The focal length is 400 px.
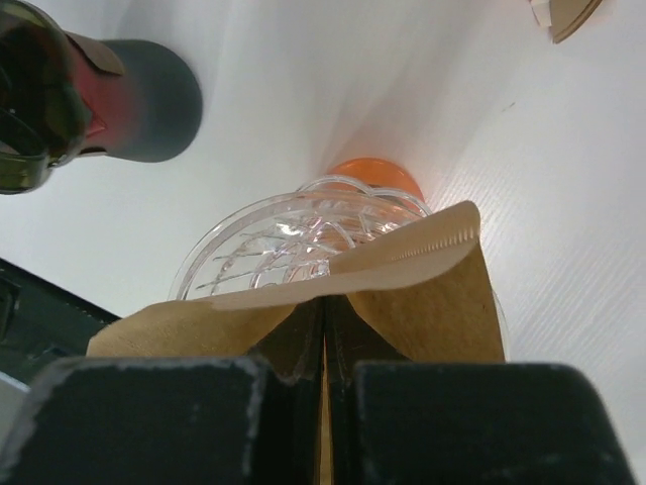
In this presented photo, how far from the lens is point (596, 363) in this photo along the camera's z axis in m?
0.32

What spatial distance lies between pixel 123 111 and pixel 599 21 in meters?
0.30

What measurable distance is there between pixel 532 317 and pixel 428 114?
0.596ft

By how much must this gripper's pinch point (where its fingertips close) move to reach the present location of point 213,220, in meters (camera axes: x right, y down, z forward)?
(-0.096, -0.038, 0.187)

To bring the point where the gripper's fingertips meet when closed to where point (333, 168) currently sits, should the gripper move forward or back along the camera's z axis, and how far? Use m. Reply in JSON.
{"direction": "forward", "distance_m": 0.158}

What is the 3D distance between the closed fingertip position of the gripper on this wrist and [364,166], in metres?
0.17

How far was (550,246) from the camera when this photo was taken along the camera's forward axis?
0.979 ft

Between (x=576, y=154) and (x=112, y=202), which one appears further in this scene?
(x=112, y=202)

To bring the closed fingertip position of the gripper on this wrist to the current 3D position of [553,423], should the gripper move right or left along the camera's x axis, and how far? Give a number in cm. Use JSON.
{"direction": "right", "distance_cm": 1.9}

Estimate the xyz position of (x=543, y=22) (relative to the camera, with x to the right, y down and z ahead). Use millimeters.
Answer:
(141, -146, 255)

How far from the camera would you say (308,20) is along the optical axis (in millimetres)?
280

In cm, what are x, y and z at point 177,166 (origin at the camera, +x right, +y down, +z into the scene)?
(-12.5, -6.6, 32.7)

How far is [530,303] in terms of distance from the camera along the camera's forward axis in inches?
12.35

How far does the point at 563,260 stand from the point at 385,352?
276 millimetres

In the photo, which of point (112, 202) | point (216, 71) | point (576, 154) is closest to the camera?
point (576, 154)

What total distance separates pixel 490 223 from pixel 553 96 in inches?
3.82

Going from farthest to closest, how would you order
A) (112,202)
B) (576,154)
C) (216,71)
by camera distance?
1. (112,202)
2. (216,71)
3. (576,154)

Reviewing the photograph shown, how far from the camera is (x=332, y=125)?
0.978 ft

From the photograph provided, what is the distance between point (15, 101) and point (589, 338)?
400 mm

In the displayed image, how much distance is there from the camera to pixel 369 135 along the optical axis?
0.30 meters

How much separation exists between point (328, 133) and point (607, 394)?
12.35 inches

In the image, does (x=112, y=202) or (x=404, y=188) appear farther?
(x=112, y=202)

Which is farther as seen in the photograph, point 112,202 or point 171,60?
point 112,202

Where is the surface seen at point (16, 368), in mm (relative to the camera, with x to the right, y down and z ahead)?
(-327, 129, 411)

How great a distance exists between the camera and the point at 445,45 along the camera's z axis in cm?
27.1

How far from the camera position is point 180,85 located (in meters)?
0.28

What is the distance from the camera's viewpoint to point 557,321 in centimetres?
31.5
